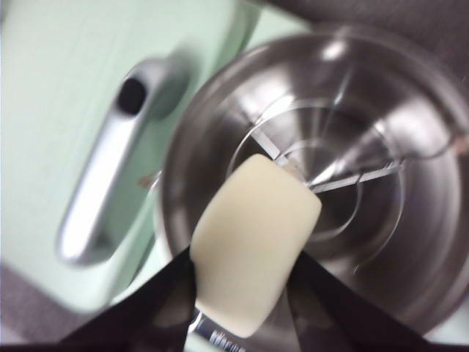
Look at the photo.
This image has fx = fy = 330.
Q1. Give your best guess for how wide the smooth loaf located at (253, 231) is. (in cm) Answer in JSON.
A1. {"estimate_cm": 3.4}

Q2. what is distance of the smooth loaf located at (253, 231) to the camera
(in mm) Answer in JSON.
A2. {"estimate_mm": 105}

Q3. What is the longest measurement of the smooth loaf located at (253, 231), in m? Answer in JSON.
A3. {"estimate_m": 0.056}

